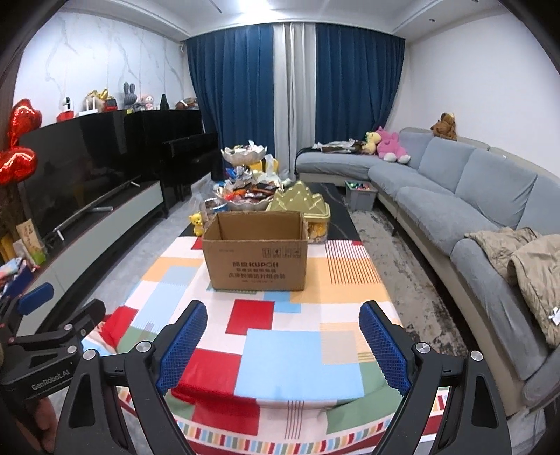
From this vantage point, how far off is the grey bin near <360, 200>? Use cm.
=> 188.9 centimetres
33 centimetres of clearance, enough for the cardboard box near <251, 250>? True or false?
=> true
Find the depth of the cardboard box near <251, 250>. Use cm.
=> 45.8 centimetres
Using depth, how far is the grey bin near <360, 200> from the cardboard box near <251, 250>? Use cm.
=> 168.1 centimetres
